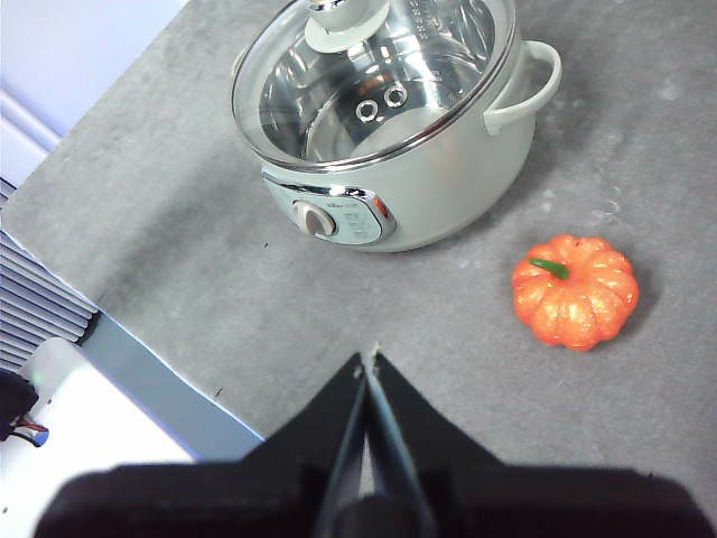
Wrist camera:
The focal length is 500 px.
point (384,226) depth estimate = 40.2 cm
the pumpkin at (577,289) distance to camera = 34.0 cm
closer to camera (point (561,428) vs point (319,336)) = Point (561,428)
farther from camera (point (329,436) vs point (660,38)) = Point (660,38)
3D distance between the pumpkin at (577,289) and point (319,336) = 22.4 cm
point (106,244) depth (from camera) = 63.1 cm
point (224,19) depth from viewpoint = 80.6 cm
